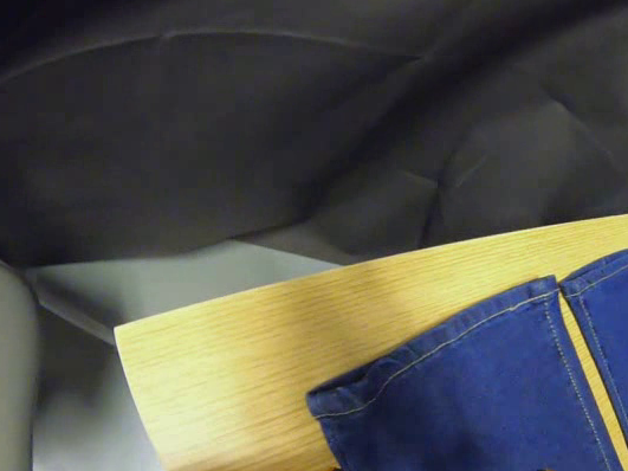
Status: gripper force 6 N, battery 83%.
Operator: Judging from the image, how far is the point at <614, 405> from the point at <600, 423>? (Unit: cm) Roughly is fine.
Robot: 3
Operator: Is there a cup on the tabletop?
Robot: No, there is no cup to be seen on the tabletop.
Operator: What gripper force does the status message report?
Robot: 6 N
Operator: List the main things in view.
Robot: Blue denim garment, wooden tabletop, dark fabric.
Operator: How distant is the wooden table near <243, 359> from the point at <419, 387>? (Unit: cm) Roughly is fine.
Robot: 9
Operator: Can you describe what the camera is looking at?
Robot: The camera looks down at the corner of a light wooden tabletop with blue denim lying on it, likely the leg ends of a pair of jeans. Dark fabric hangs or lies behind the table, and a pale grey surface shows at the left.
